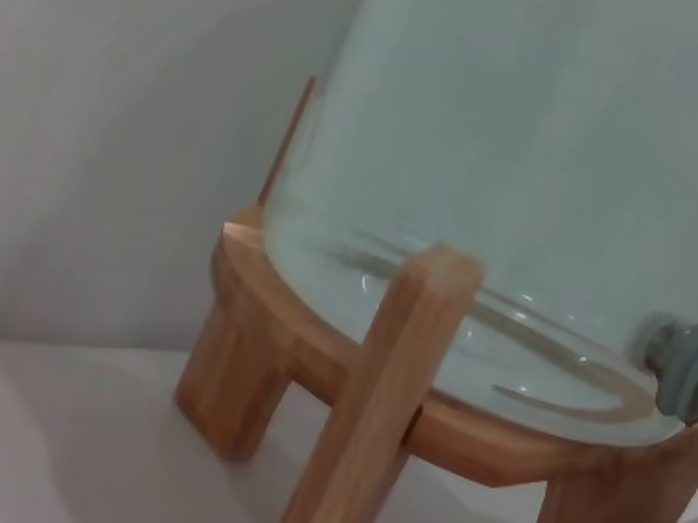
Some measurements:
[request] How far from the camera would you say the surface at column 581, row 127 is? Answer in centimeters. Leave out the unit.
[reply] 28.2
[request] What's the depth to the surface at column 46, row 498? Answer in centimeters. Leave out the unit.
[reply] 36.4
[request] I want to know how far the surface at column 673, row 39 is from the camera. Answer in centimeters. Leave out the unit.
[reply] 26.9
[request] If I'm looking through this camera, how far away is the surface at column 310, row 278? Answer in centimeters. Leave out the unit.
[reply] 31.6
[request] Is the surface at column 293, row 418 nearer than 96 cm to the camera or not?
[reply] yes
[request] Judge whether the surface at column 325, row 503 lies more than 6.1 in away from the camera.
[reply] yes
